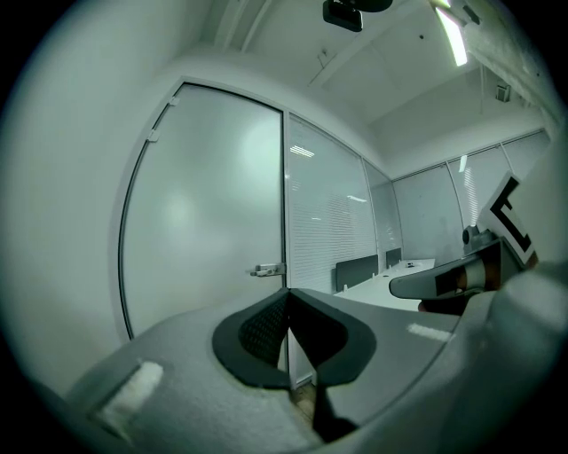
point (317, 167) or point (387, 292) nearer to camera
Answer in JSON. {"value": "point (387, 292)"}
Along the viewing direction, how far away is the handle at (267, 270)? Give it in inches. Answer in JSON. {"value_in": 27.3}
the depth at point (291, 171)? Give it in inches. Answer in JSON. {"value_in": 34.9}
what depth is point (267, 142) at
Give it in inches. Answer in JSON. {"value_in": 32.1}
